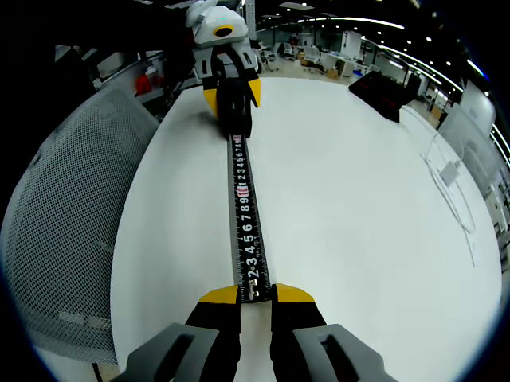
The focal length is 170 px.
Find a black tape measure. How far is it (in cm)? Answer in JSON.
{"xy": [250, 266], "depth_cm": 12.6}
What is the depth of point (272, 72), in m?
2.42
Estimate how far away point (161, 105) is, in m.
1.09
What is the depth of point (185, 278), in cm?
12.8
